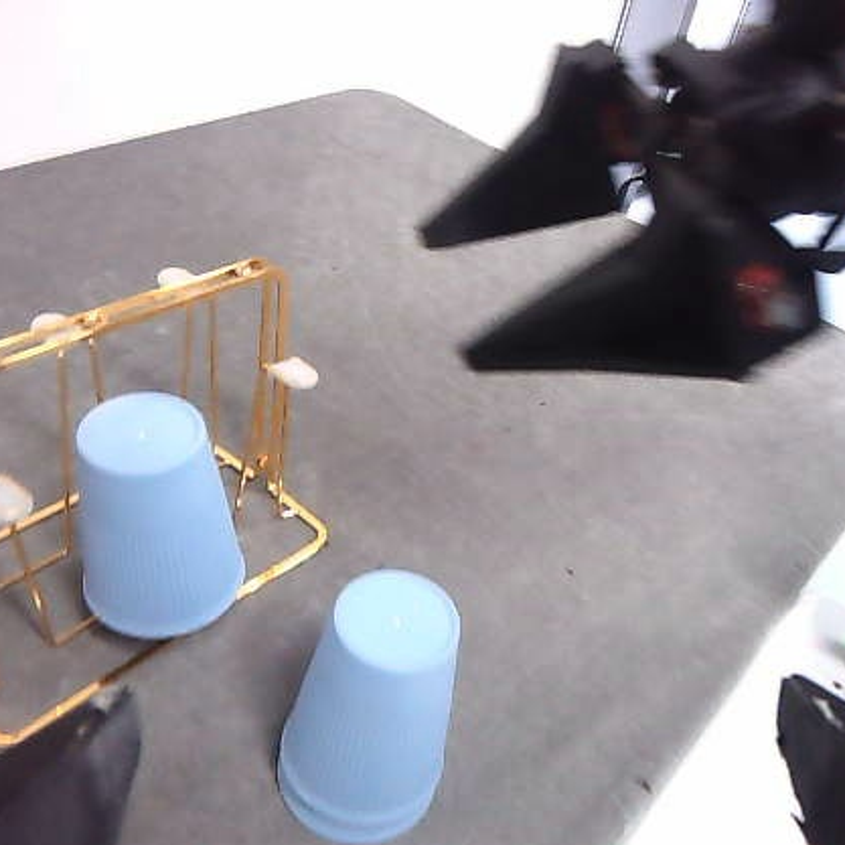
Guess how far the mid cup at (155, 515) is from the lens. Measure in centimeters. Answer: Looks like 43 centimeters.
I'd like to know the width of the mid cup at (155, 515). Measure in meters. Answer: 0.07 meters
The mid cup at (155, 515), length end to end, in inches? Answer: I'd put the mid cup at (155, 515) at 5 inches.
